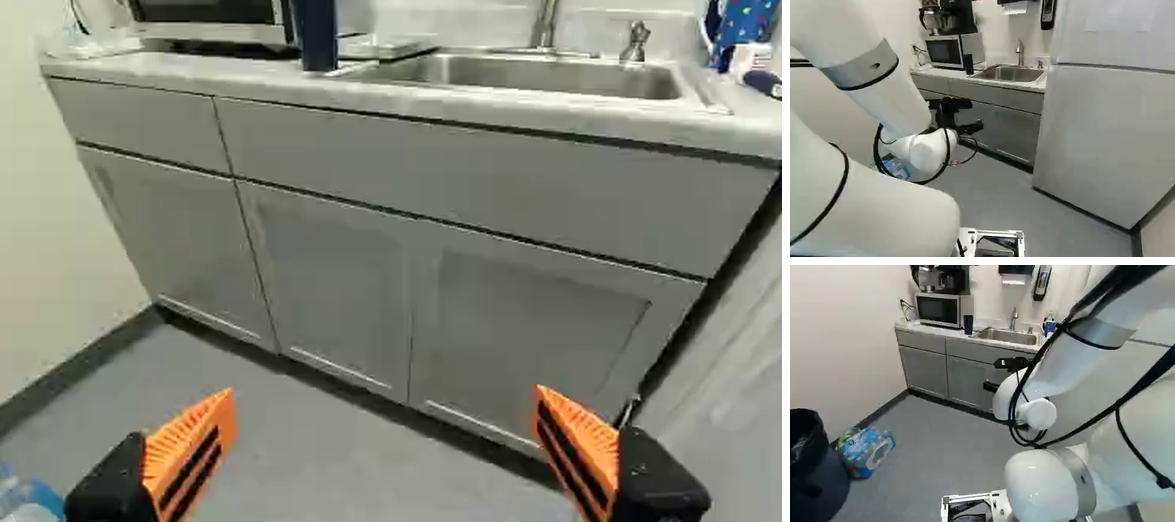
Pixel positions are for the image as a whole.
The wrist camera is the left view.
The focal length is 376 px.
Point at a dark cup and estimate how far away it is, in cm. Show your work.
Position in the image: (314, 13)
Endpoints: (294, 14), (335, 12)
Apparent size = √((335 - 294)² + (14 - 12)²) = 41 px
Real size ≈ 6.9 cm
Distance = focal length · real size / apparent size = 376 · 6.9 / 41 = 63.3 cm
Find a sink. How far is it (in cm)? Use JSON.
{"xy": [541, 75], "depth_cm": 79.3}
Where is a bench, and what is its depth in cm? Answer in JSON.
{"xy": [493, 109], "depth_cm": 49.9}
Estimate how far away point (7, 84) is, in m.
0.817
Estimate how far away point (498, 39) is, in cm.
89.6
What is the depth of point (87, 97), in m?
0.835
